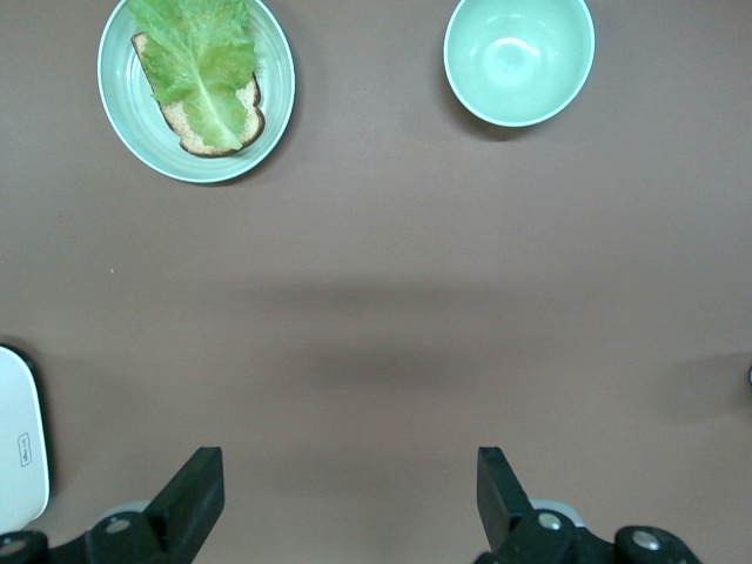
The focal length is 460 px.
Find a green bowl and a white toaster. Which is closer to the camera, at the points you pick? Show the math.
Green bowl: pixel (517, 60), depth ≈ 44.8 cm
White toaster: pixel (18, 451), depth ≈ 51.2 cm
Compare the depths: 44.8 < 51.2
Closer to the camera: green bowl
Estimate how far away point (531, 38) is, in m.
0.440
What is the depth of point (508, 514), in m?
0.114
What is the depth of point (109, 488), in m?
0.572
